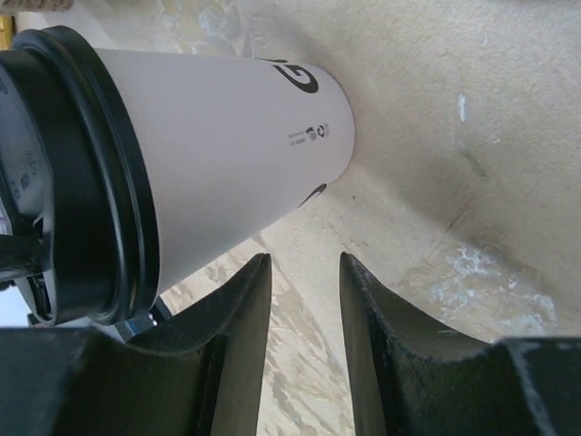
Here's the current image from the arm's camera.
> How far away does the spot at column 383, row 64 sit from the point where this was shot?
15.9 cm
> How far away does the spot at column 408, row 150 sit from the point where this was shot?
16.3 cm
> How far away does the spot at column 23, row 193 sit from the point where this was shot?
12.2 cm
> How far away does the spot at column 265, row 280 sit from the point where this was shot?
13.4 cm
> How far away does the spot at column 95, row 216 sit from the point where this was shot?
10.0 cm
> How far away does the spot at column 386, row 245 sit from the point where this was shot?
18.6 cm
